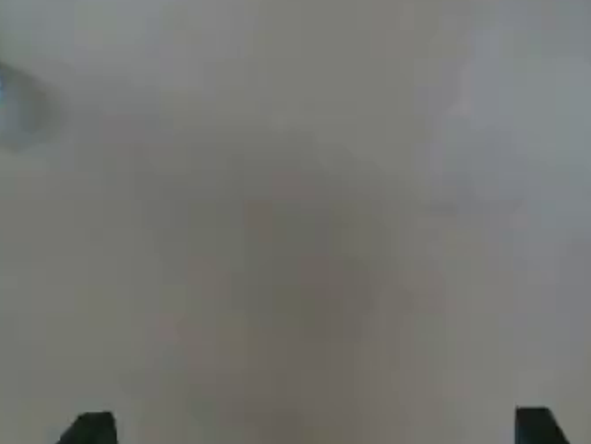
- measured depth of pixel (x=351, y=96): 0.588 m
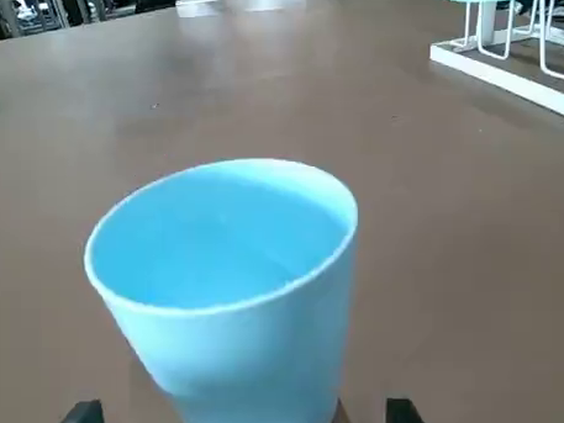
- measured depth of pixel (x=131, y=73): 0.639 m
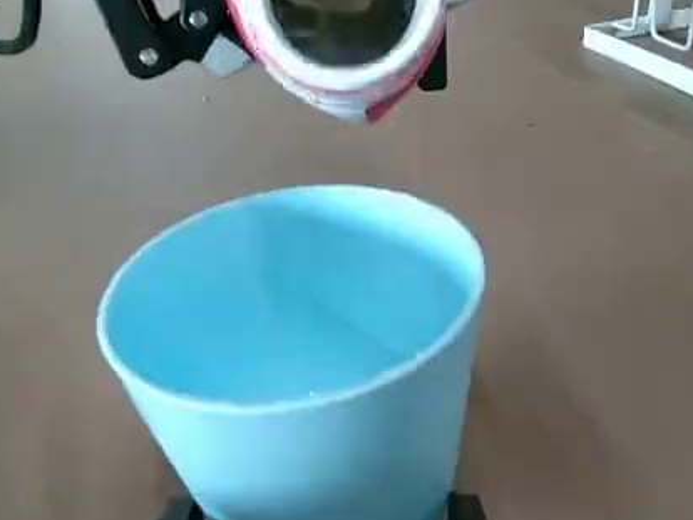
- measured depth of pixel (x=685, y=253): 0.263 m
